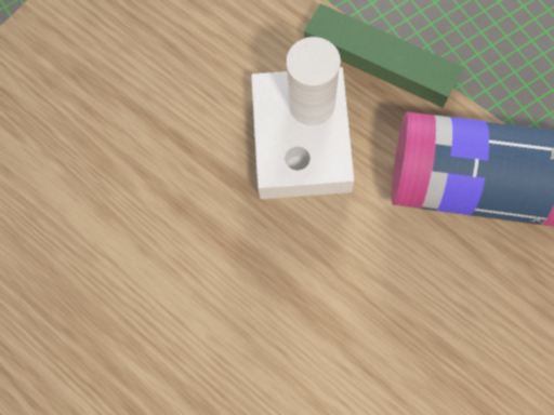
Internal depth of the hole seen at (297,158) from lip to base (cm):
1.6
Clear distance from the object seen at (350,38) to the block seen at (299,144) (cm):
1.4
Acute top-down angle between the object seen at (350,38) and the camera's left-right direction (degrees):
29
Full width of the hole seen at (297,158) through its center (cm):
1.5
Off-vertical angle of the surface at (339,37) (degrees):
90
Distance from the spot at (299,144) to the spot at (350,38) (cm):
7.8
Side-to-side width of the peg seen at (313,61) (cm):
2.7
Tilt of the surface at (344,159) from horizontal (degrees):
0
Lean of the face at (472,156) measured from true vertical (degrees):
82
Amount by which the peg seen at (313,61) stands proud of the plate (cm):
5.1
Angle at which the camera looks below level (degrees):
74
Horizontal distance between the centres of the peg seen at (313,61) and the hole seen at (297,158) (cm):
3.5
